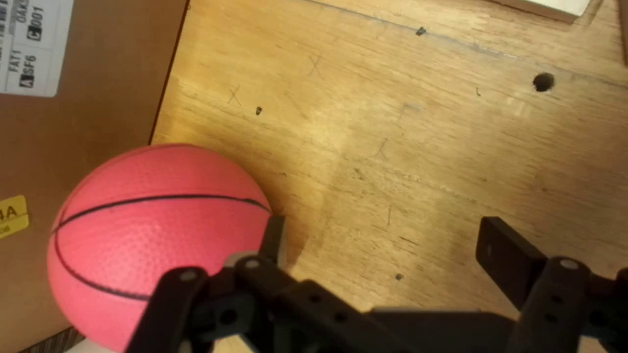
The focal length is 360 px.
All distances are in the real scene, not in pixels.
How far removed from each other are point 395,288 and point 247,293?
14.0cm

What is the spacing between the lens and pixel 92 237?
0.156m

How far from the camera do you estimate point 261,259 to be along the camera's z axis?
0.387 ft

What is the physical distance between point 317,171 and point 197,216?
93 millimetres

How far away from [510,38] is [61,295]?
0.825 ft

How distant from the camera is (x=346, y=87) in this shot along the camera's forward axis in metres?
0.224

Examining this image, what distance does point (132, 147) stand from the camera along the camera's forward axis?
0.273 metres

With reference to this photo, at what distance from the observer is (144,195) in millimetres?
164

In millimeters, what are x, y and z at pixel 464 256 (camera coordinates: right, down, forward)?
(86, 45, 207)

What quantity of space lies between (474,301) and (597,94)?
4.93 inches

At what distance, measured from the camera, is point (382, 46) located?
0.213m

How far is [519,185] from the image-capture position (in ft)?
0.632

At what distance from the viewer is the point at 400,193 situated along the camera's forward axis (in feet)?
0.713

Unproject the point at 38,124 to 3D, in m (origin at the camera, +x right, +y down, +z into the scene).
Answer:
(-0.155, -0.030, 0.201)

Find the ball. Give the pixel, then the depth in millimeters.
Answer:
(162, 235), 158 millimeters

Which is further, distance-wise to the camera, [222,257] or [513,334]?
[222,257]

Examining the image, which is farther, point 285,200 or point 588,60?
point 285,200

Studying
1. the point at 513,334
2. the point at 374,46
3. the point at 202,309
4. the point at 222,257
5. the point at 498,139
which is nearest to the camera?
the point at 513,334
